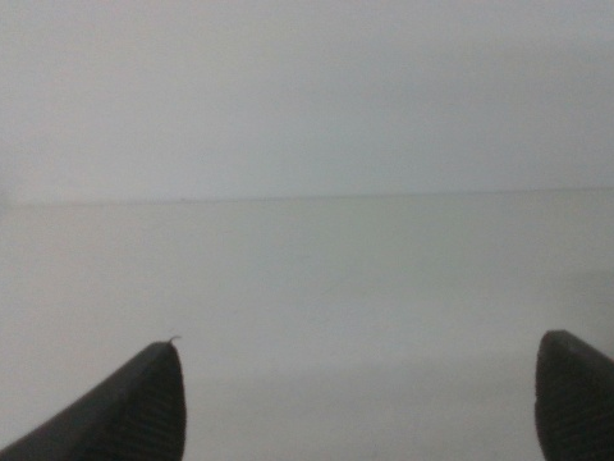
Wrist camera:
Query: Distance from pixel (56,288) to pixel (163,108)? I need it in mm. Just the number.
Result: 205
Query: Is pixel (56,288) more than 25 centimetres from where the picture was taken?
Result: yes
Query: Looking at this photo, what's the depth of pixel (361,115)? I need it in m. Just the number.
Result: 0.623
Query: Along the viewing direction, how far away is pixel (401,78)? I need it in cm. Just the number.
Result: 60.5
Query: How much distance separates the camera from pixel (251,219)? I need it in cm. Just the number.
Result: 61.4
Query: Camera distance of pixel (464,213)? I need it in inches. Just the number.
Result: 24.7
